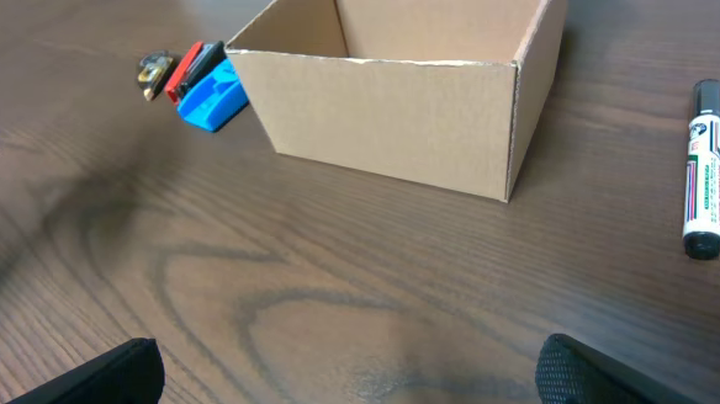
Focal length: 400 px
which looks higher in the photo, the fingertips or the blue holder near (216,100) The blue holder near (216,100)
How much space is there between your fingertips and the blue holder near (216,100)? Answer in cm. 34.7 cm
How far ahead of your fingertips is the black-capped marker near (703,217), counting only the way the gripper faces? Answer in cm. 11.5 cm
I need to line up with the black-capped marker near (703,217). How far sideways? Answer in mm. Right: 183 mm
